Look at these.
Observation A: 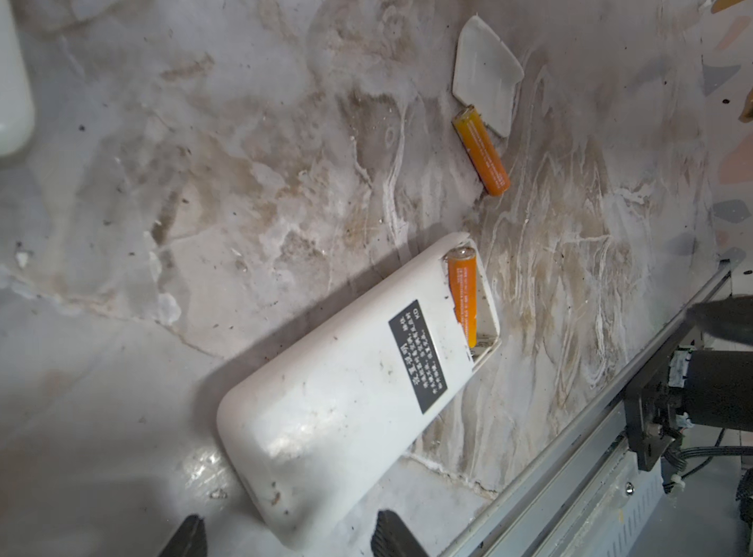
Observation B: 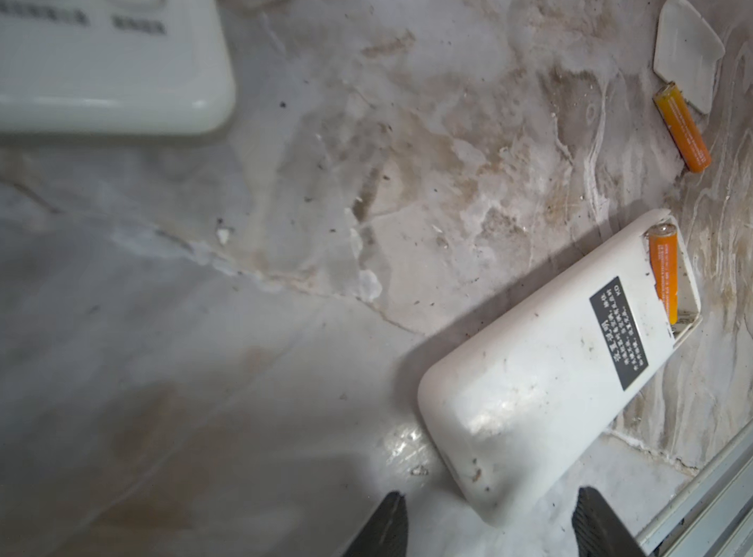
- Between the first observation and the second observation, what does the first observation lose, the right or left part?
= left
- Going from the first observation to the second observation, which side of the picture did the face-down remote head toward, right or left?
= right
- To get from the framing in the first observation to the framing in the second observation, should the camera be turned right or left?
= left
